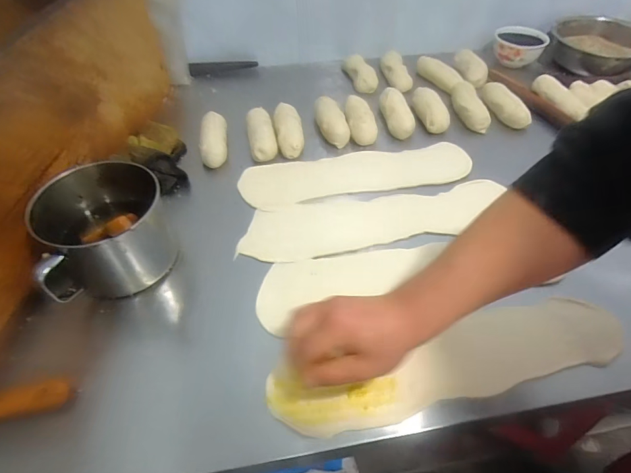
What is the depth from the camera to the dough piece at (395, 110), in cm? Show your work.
Opposite edges: (386, 88), (407, 138)
Physical span parallel to the image plane ≈ 10.0 cm
Span in the image = √((407 - 386)² + (138 - 88)²) = 54 px
Focal length ≈ 390 px
Distance = focal length · physical span / span in the image = 390 · 10.0 / 54 = 72.2 cm
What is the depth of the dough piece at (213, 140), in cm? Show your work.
Opposite edges: (213, 111), (213, 169)
Physical span parallel to the image plane ≈ 9.8 cm
Span in the image = 169 - 111 = 58 px
Distance = focal length · physical span / span in the image = 390 · 9.8 / 58 = 65.9 cm
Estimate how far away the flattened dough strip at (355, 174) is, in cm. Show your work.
Opposite edges: (238, 191), (470, 158)
Physical span parallel to the image plane ≈ 37.6 cm
Span in the image = √((470 - 238)² + (191 - 158)²) = 234 px
Distance = focal length · physical span / span in the image = 390 · 37.6 / 234 = 62.7 cm
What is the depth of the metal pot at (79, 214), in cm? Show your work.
Opposite edges: (28, 233), (172, 233)
Physical span parallel to the image plane ≈ 18.0 cm
Span in the image = 172 - 28 = 144 px
Distance = focal length · physical span / span in the image = 390 · 18.0 / 144 = 48.8 cm
